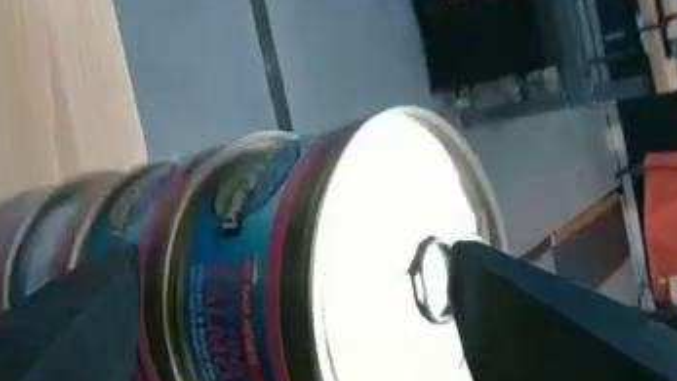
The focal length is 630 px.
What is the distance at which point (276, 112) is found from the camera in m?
2.049

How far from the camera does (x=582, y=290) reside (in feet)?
0.295

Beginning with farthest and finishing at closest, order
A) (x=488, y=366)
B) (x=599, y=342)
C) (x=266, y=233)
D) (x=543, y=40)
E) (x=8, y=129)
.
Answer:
(x=543, y=40) > (x=8, y=129) > (x=266, y=233) > (x=488, y=366) > (x=599, y=342)

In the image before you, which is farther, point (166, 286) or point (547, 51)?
point (547, 51)

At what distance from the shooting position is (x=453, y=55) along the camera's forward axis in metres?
2.800

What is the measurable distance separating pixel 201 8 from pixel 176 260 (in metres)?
1.828

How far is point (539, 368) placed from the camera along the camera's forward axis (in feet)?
0.278

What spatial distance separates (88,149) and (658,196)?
194.78 inches

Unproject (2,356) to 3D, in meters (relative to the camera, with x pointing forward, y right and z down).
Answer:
(0.062, -0.035, 0.017)

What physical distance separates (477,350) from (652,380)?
0.035 m

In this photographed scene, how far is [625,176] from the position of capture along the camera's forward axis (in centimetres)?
494.1

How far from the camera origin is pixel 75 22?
1.164ft

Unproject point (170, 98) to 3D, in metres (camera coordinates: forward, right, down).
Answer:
(1.704, -0.466, -0.254)

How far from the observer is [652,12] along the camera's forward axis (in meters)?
2.613

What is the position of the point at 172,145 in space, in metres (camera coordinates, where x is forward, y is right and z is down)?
(1.694, -0.456, -0.123)

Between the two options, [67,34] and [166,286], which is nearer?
[166,286]

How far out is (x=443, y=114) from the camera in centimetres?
292.3

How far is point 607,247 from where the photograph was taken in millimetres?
4566

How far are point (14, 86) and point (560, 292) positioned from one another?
321 mm

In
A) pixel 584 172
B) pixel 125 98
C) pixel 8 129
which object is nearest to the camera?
pixel 8 129

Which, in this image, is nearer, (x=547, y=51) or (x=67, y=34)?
(x=67, y=34)

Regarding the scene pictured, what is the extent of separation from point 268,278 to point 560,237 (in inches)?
158.13

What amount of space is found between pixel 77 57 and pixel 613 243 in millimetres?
4765
